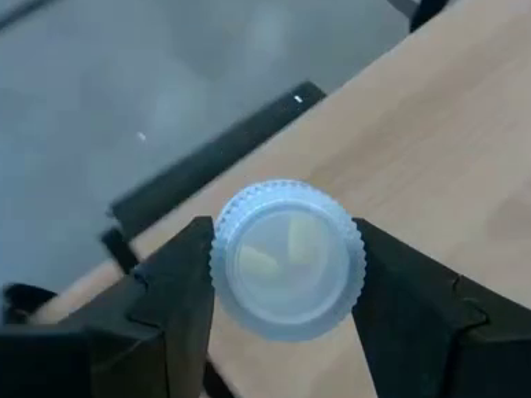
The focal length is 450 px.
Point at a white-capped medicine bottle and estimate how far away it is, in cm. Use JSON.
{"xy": [287, 257], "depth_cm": 8.9}
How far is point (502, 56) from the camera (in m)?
0.294
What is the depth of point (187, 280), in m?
0.072
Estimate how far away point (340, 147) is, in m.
0.271
